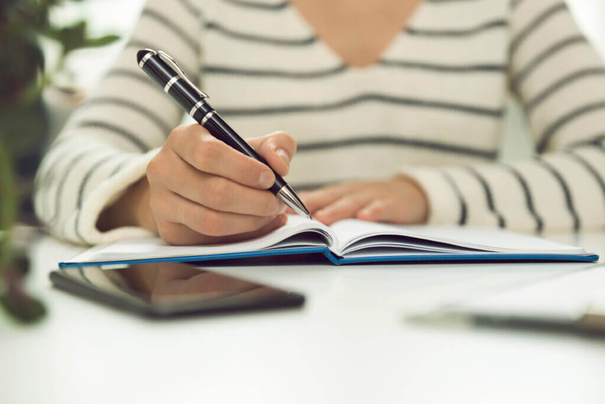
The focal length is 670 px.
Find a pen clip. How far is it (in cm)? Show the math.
Pixel: (179, 71)
Endpoints: (158, 50), (205, 97)
Size in pixels = √((205 − 158)² + (97 − 50)²) = 66 px
Actual size ≈ 3.8 cm
Distance = focal length × actual size / size in pixels = 670 × 3.8 / 66 = 38.6 cm
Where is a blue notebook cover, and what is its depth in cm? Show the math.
Pixel: (360, 260)
Endpoints: (58, 264), (596, 257)
Size in pixels = √((596 − 58)² + (264 − 257)²) = 538 px
Actual size ≈ 29.9 cm
Distance = focal length × actual size / size in pixels = 670 × 29.9 / 538 = 37.2 cm
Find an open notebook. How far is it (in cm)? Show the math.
Pixel: (350, 244)
Endpoints: (63, 262), (593, 255)
Size in pixels = √((593 − 63)² + (262 − 255)²) = 530 px
Actual size ≈ 29.6 cm
Distance = focal length × actual size / size in pixels = 670 × 29.6 / 530 = 37.4 cm
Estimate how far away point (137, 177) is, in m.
0.434
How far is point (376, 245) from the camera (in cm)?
37.4
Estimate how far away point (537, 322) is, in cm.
27.5
